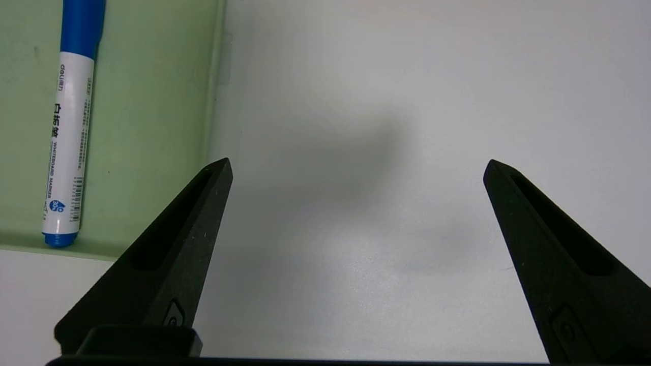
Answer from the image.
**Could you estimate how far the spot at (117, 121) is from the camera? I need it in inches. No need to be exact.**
8 in

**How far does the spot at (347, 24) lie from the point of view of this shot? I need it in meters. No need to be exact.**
0.21 m

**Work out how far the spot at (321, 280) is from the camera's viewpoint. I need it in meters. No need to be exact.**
0.21 m

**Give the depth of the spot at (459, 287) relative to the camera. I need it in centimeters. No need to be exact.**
21 cm

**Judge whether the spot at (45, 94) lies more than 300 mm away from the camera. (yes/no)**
no

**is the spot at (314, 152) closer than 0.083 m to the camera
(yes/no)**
no

